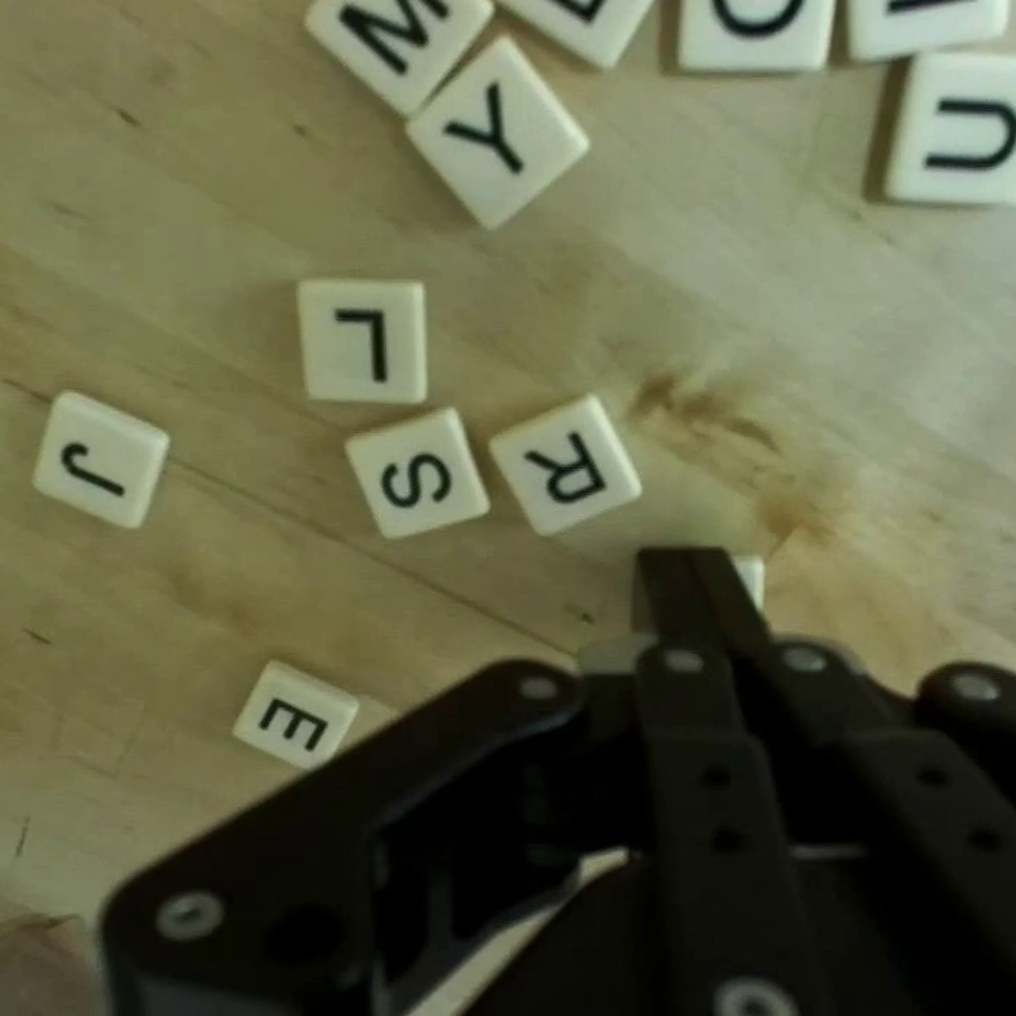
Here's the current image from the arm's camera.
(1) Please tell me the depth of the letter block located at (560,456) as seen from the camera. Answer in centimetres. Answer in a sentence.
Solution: It's about 16.2 cm away.
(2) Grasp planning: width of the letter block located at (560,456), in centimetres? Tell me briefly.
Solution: 1.9 cm or so.
